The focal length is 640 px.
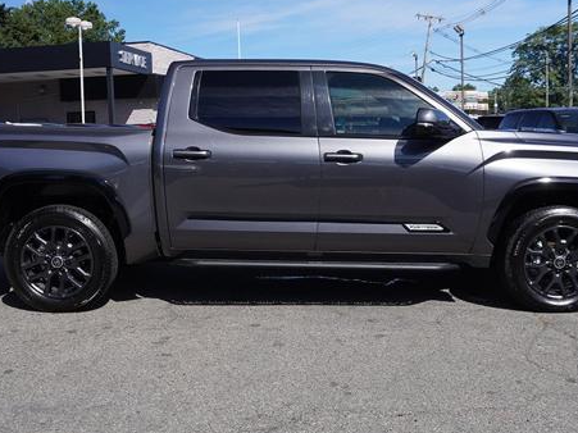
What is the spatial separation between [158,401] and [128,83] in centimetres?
3150

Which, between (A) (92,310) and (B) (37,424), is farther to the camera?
(A) (92,310)

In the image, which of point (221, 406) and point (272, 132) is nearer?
point (221, 406)

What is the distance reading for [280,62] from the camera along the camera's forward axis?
5265mm

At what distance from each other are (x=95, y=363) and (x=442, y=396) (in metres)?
2.20

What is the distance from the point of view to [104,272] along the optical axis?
5.15m

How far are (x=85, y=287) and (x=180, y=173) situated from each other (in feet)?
3.98

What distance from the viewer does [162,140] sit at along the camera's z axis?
5.05 meters

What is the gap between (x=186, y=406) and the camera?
139 inches

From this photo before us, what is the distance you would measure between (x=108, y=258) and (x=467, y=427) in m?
3.08

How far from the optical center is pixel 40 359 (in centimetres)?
424

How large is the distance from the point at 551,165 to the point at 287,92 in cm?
218

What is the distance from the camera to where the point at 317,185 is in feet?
16.3

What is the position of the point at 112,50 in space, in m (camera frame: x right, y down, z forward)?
(-7.71, -7.24, 27.71)

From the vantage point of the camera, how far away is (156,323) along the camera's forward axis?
4968 mm

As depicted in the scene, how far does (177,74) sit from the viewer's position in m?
5.25

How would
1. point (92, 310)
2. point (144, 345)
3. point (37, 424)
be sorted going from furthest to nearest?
point (92, 310), point (144, 345), point (37, 424)

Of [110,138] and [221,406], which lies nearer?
[221,406]

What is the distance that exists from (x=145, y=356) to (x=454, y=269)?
8.13 ft

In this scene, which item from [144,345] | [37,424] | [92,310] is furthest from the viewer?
[92,310]

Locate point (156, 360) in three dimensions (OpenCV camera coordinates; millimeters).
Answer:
(-868, 947, 4212)

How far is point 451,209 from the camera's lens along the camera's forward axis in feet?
16.5

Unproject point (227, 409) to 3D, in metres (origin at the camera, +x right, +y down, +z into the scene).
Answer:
(-0.34, 1.06, 3.51)
